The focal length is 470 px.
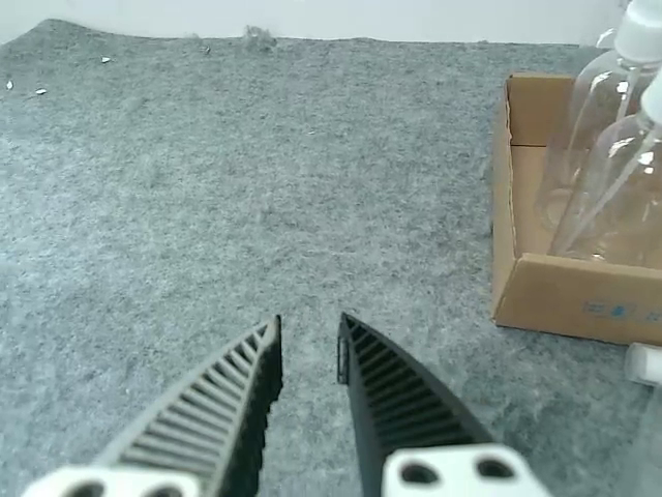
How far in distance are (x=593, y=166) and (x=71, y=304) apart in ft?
0.933

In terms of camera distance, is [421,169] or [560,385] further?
[421,169]

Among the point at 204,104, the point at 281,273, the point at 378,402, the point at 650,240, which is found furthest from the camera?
the point at 204,104

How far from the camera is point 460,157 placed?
1.076ft

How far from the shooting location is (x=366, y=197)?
310 millimetres

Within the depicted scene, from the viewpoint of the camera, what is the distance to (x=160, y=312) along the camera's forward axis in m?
0.265

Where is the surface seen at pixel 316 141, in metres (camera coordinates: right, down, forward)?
(-0.011, -0.084, 0.355)

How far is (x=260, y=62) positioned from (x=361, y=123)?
0.143 m

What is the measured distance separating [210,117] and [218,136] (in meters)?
0.030

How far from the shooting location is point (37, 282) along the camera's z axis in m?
0.288

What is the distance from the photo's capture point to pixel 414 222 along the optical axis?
0.292 m

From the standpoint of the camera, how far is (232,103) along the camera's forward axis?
1.318 ft

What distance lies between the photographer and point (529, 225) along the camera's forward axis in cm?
28.0

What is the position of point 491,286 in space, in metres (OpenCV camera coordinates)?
(0.088, 0.019, 0.254)

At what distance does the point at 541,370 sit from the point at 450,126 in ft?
0.652

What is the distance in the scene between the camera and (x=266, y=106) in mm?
394

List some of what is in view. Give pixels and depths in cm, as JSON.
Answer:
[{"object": "capped bottles", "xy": [621, 198], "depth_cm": 19.7}]

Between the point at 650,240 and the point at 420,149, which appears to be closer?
the point at 650,240
